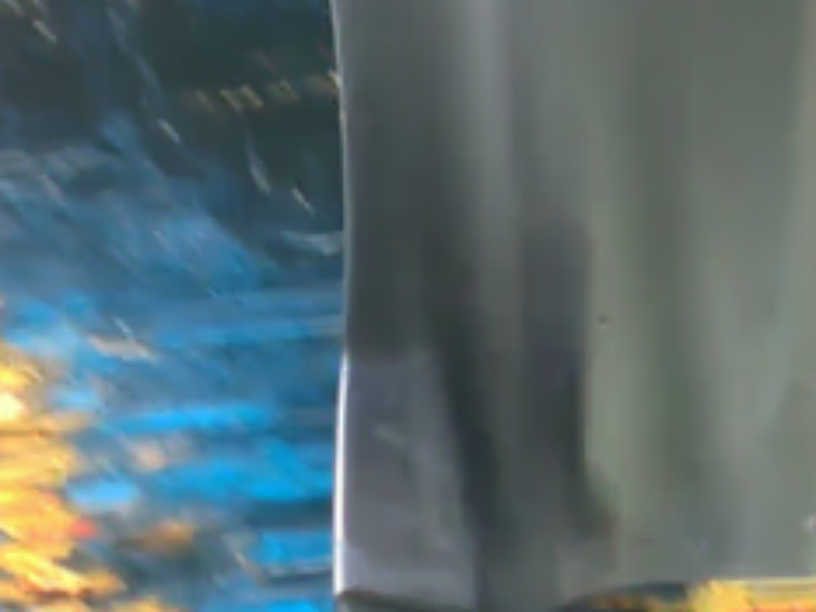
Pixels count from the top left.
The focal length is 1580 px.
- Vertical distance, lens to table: 228 mm
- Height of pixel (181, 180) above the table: 0 mm
